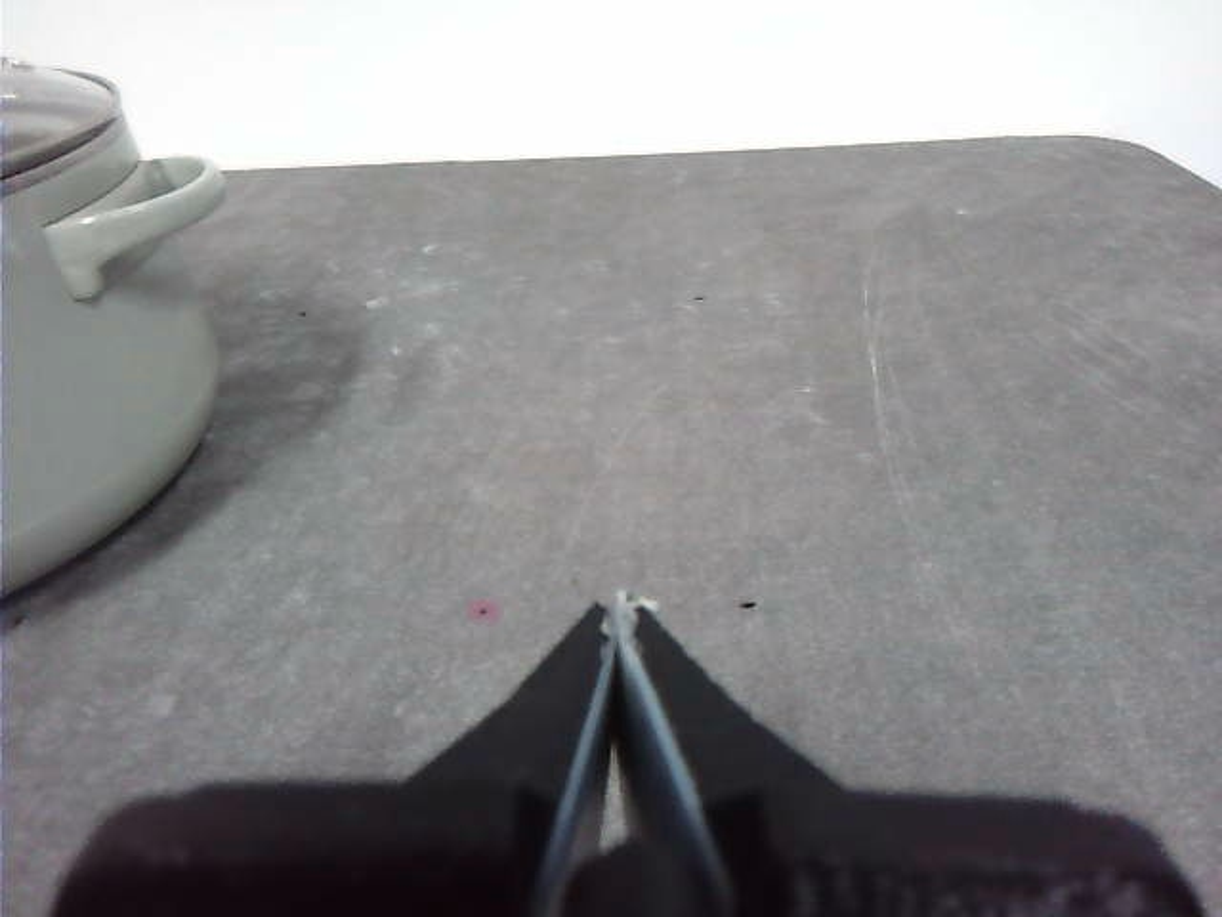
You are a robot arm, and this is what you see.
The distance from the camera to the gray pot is 29.3 centimetres.
